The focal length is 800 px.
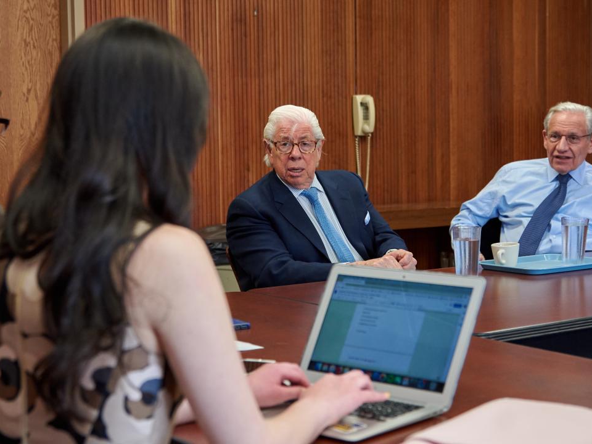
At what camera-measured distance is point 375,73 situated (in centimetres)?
523

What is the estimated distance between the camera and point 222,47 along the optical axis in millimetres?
4577

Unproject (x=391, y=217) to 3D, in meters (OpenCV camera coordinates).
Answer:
(0.55, -0.02, 4.64)

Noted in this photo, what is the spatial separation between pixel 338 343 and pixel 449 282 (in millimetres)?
195

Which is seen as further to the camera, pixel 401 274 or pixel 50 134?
pixel 401 274

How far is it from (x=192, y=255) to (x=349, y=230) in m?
2.26

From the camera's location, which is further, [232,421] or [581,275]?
[581,275]

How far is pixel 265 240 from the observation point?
9.25 feet

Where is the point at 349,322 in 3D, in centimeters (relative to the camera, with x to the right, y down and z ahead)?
(8, 16, 126)

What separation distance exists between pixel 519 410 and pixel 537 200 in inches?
109

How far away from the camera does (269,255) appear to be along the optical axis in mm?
2763

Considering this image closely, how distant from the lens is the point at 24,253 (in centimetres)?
93

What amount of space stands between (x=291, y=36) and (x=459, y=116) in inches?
59.0

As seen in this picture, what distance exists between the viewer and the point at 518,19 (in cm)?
596

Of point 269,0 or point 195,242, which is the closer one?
point 195,242

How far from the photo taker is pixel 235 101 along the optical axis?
465 centimetres

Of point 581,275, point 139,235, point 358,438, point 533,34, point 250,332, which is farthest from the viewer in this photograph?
point 533,34

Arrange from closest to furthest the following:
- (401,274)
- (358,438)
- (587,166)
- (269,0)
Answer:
(358,438)
(401,274)
(587,166)
(269,0)

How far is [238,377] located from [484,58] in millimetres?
5264

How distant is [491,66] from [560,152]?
2295 millimetres

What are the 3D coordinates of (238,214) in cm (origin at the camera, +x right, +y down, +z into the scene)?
(-21, -3, 288)

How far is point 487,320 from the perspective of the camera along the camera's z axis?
5.92 ft

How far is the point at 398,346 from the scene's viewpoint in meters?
1.21
